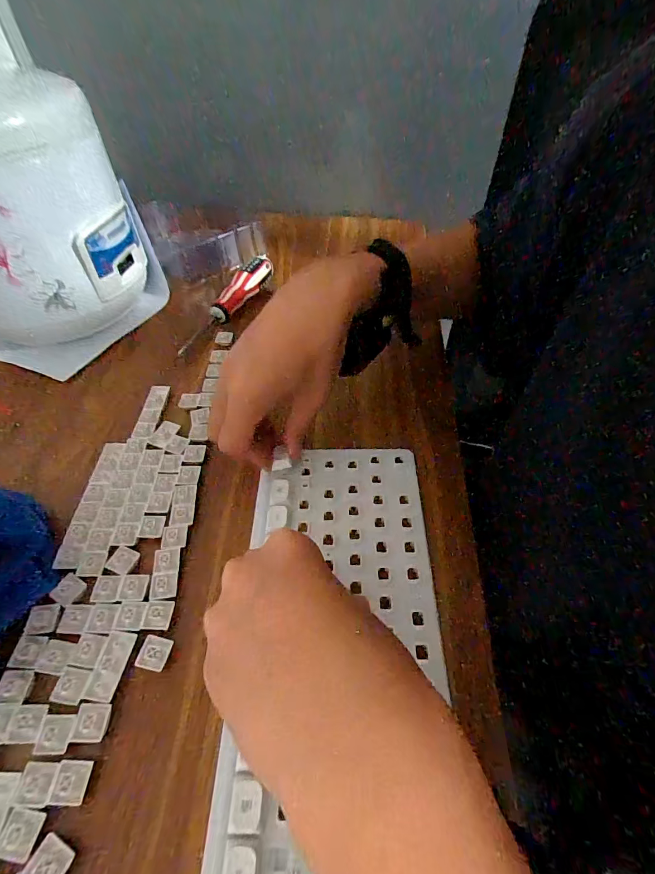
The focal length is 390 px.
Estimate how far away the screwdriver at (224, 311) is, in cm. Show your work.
Opposite edges: (177, 352), (272, 264)
Physical span parallel to the image plane: about 15.2 cm
Span in pixels = sqrt((272 - 177)^2 + (352 - 264)^2) = 129 px
Distance = focal length * physical span / span in pixels = 390 * 15.2 / 129 = 46.0 cm
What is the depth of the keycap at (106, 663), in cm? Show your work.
Opposite edges: (124, 632), (95, 702)
Physical span parallel to the image plane: about 4.6 cm
Span in pixels = sqrt((124 - 95)^2 + (702 - 632)^2) = 76 px
Distance = focal length * physical span / span in pixels = 390 * 4.6 / 76 = 23.6 cm
